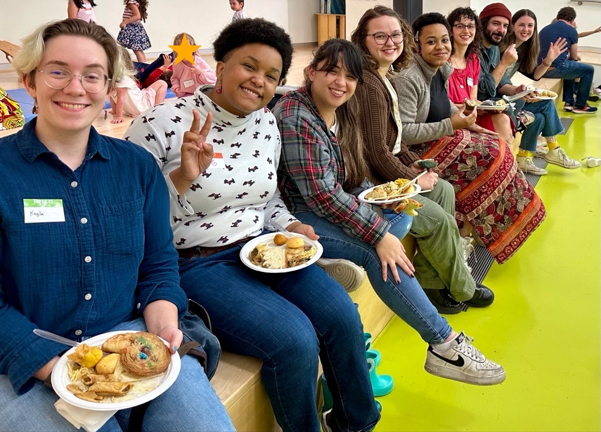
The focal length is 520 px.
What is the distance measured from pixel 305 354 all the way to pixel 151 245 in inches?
20.9

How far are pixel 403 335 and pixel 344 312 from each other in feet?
2.99

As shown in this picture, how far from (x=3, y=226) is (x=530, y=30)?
15.6 ft

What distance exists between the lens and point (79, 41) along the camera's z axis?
4.02ft

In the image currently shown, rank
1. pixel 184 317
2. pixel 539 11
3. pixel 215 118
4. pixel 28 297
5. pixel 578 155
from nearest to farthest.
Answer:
1. pixel 28 297
2. pixel 184 317
3. pixel 215 118
4. pixel 578 155
5. pixel 539 11

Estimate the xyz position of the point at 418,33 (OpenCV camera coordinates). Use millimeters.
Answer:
(713, -1103, 3109)

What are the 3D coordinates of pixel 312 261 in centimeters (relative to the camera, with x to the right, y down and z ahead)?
(4, 15, 171)

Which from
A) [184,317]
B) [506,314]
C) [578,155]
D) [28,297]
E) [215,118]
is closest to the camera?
[28,297]

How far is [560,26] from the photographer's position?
680 cm

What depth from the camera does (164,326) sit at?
4.37 ft

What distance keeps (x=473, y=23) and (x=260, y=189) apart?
2.54m

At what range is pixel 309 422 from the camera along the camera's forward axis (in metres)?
1.55

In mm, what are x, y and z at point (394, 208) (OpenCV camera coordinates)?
(414, -34, 2275)

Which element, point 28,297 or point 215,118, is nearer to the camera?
point 28,297

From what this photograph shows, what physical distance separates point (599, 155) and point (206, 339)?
16.5ft

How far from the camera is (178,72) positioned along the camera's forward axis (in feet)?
17.0

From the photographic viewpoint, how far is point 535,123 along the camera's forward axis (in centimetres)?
469

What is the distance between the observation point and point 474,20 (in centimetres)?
363

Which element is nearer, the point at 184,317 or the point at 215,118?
the point at 184,317

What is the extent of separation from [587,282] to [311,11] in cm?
1263

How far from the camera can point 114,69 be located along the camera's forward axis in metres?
1.32

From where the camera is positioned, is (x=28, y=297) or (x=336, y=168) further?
(x=336, y=168)

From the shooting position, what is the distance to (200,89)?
71.2 inches
